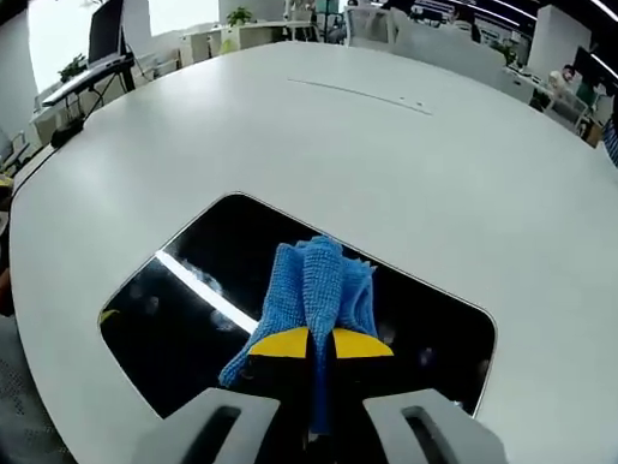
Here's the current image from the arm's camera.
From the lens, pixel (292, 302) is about 12.5 cm away.
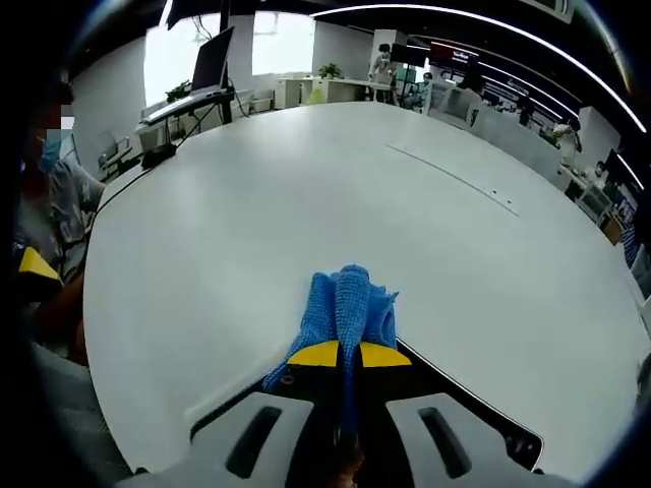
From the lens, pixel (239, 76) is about 296.2 cm away.
